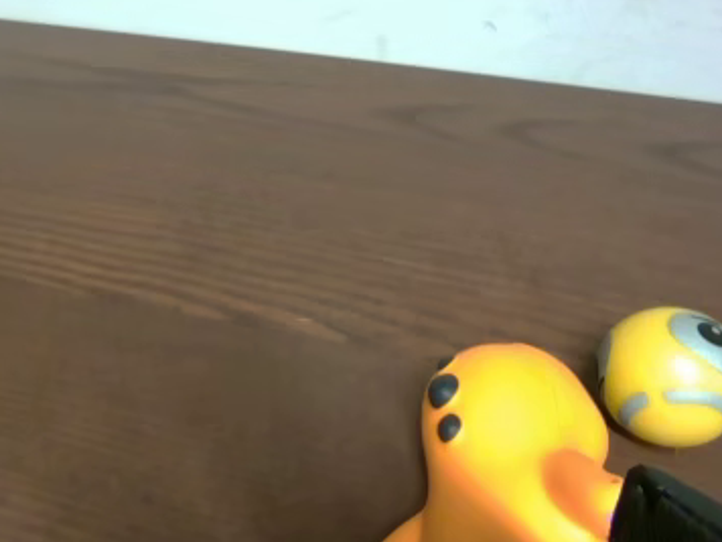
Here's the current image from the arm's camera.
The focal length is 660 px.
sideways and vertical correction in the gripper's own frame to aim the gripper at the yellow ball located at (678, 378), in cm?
Move 15.0 centimetres right and 7.6 centimetres down.
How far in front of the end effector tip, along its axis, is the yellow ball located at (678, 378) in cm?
13.8 centimetres more.
